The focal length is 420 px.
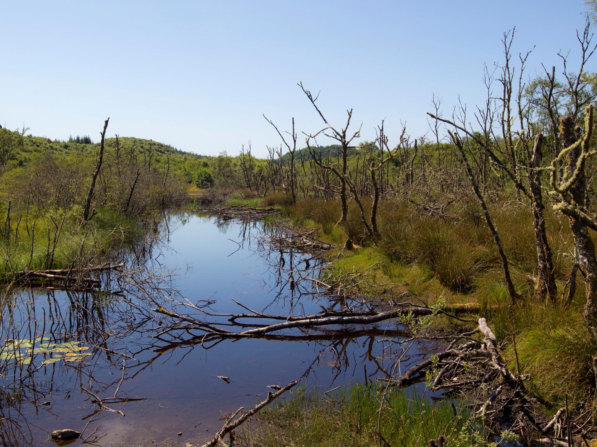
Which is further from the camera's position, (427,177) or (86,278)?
(427,177)

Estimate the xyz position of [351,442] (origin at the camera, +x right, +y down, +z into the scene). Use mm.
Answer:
(455, 1918, 3739)

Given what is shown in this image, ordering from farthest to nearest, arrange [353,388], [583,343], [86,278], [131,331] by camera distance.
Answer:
[86,278] > [131,331] > [353,388] > [583,343]

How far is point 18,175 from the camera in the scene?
21473mm

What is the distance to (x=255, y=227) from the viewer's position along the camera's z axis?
21806mm

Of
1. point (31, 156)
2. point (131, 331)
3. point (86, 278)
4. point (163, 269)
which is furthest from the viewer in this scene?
point (31, 156)

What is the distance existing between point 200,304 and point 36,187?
39.2ft

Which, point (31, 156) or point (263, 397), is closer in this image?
point (263, 397)

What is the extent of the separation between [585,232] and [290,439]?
11.1ft

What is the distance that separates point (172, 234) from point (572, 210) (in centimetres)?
1832

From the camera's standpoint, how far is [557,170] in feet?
10.8

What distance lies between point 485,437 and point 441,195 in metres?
9.22

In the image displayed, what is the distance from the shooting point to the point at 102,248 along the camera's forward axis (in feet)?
40.0

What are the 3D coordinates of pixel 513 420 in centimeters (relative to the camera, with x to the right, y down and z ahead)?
(215, 198, 440)

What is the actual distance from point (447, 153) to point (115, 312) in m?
27.1

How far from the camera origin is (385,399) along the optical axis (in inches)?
161

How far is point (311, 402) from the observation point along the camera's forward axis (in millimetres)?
4830

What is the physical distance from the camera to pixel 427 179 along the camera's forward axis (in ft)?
43.6

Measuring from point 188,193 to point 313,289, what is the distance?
3762 centimetres

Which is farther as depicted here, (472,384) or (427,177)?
(427,177)

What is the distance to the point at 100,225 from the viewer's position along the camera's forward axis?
625 inches

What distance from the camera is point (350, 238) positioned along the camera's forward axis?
13.0 m

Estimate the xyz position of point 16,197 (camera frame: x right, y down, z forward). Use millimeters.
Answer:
(-11694, -1097, 16567)
